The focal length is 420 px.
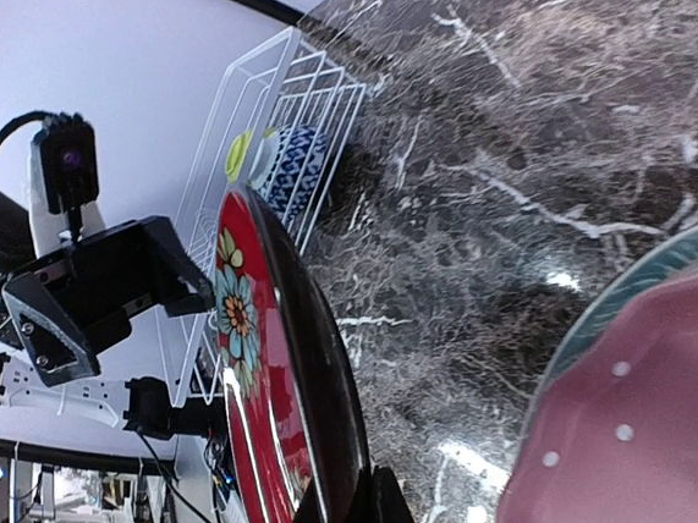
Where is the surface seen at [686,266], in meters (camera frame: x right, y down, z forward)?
(0.133, 0.001, 0.128)

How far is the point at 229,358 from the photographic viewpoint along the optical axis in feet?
0.64

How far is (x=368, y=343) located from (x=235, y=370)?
0.17 m

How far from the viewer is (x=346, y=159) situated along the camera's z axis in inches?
17.38

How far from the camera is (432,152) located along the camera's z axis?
326 mm

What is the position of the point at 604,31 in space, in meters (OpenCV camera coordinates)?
(0.162, -0.148, 0.205)

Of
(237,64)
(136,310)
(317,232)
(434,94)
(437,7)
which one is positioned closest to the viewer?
(136,310)

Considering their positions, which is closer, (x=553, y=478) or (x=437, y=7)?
(x=553, y=478)

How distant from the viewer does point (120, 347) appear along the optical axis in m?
0.72

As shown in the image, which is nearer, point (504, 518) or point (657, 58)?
point (504, 518)

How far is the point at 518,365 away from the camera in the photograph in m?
0.22

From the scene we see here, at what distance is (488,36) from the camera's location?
0.29m

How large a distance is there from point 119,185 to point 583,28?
74.6 centimetres

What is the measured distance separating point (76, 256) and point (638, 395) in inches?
11.25

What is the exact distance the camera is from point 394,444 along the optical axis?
0.941ft

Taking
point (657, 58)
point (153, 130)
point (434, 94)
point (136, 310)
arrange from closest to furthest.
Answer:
point (657, 58)
point (136, 310)
point (434, 94)
point (153, 130)

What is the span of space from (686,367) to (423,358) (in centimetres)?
19.0

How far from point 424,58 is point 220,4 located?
591mm

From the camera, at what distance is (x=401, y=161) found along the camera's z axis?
36.0cm

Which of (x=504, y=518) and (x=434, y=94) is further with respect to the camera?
(x=434, y=94)

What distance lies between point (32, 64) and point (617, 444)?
91.4cm

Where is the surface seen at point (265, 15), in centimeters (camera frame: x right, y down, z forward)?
(-17.5, -51.9, 76.8)

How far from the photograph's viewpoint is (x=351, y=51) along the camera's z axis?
19.72 inches
